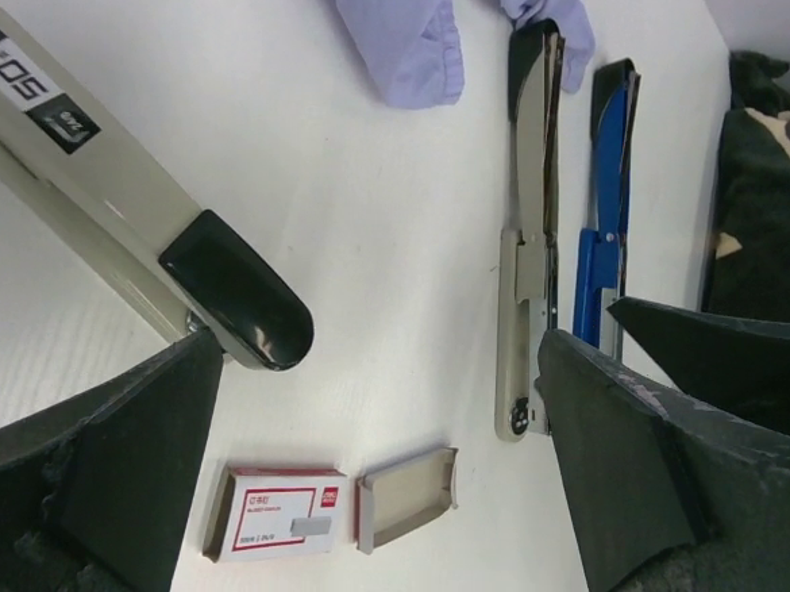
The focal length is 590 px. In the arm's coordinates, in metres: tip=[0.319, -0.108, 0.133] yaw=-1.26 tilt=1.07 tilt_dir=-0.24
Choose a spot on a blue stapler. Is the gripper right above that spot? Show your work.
Blue stapler: at (601, 268)
Where the gripper would land: (243, 320)
Error right in the picture ≈ 0.349 m
Error up in the picture ≈ 0.008 m
Picture right, in the arm's axes = (cos(yaw), sin(yaw)) = (cos(-1.26), sin(-1.26)) = (0.306, -0.952)
Picture up, in the arm's axes = (-sin(yaw), cos(yaw)) = (0.952, 0.306)
Move = error right × picture right + error up × picture up = 0.349 × (0.306, -0.952) + 0.008 × (0.952, 0.306) = (0.114, -0.330) m
Goal = tip + move = (0.319, -0.108) + (0.114, -0.330) = (0.433, -0.438) m
Length of the move = √(0.114² + (-0.330)²) = 0.349 m
Lined up (within 0.02 m)? 0.349 ≥ 0.02, so no
